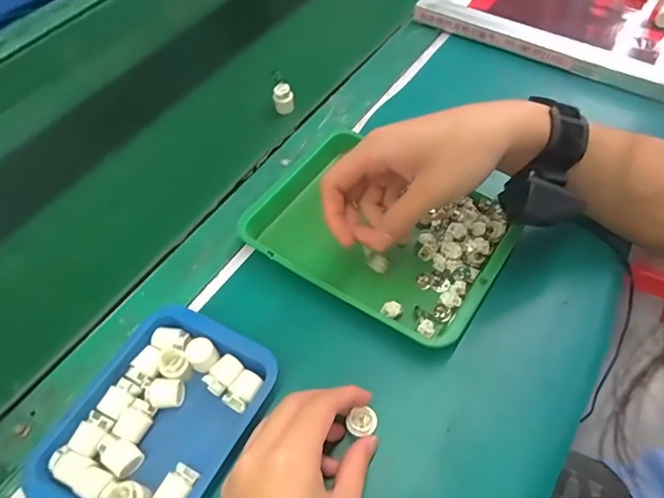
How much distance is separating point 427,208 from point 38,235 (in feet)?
1.18

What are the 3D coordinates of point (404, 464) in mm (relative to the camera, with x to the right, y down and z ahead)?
(70, 207, 428)

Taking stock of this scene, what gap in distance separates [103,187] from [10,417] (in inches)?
8.97

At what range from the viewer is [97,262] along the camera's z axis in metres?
0.47

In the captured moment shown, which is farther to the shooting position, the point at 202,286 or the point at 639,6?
the point at 639,6

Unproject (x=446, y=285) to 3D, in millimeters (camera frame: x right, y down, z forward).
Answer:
(100, 33, 395)

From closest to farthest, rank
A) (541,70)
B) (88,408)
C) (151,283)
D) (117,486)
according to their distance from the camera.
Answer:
(117,486) < (88,408) < (151,283) < (541,70)

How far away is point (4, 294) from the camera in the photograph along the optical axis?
16.82 inches

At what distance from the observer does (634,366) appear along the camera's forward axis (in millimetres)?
1075

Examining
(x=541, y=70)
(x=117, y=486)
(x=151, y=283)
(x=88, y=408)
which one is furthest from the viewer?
(x=541, y=70)

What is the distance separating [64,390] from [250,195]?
0.23 meters

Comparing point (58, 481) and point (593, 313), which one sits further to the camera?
point (593, 313)

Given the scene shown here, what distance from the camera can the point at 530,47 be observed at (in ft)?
1.82

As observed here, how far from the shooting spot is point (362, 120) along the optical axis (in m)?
0.53

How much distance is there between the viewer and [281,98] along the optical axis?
1.757ft

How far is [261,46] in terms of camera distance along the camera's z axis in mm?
602

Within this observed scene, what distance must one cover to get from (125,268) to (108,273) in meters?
0.02

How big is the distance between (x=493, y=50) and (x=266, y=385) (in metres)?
0.48

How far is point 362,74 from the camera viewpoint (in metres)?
0.58

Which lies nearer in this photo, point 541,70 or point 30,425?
point 30,425

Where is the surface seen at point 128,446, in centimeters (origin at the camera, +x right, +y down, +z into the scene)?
(-14.0, 13.7, 32.4)

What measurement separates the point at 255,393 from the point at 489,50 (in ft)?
1.62

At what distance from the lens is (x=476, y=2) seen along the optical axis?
648mm
